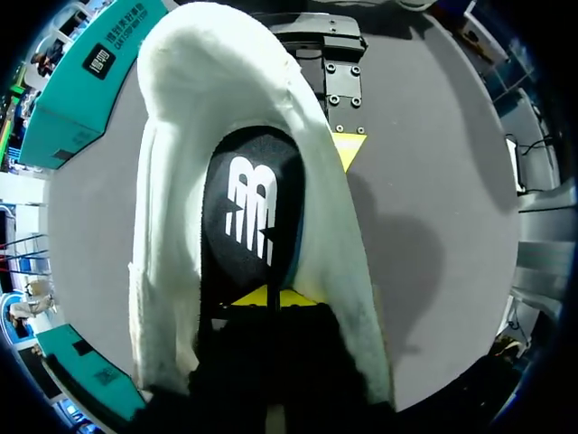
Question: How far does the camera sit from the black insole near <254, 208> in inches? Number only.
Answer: 4.4

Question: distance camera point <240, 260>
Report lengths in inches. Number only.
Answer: 4.5

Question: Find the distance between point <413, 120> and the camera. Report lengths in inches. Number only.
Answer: 5.2

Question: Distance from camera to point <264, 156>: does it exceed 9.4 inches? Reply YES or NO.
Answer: NO

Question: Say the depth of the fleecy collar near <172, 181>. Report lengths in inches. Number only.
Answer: 3.2

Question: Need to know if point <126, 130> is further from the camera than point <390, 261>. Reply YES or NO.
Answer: YES

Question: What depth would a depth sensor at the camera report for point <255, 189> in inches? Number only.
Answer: 4.4

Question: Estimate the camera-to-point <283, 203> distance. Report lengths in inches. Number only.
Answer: 4.3

